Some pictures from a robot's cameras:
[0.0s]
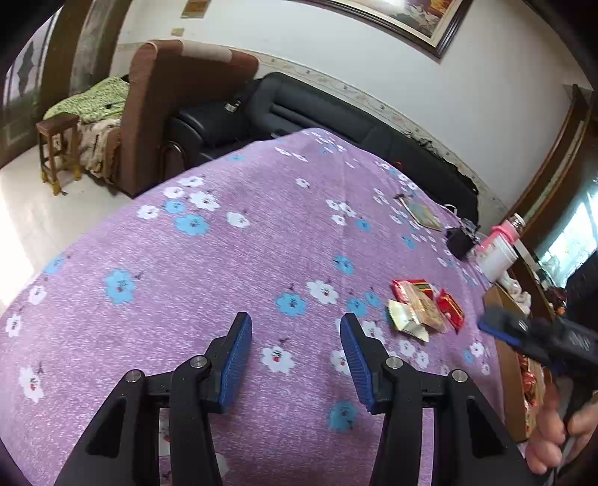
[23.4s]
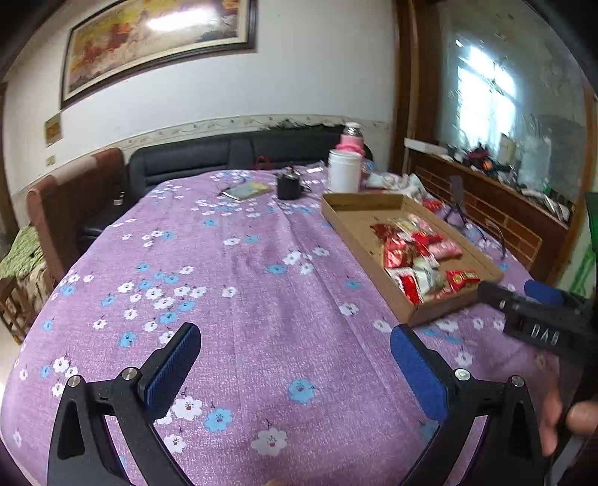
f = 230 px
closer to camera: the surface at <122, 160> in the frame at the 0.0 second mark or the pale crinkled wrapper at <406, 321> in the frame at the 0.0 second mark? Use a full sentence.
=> The pale crinkled wrapper at <406, 321> in the frame at the 0.0 second mark is in front.
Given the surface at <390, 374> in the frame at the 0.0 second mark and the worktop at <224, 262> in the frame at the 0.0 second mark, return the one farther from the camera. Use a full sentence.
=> The worktop at <224, 262> in the frame at the 0.0 second mark is more distant.
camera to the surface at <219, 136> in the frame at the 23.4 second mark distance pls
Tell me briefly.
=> It's about 56.4 inches away.
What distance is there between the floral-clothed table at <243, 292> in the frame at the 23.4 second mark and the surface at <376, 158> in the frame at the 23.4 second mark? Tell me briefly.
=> Roughly 78.0 inches.
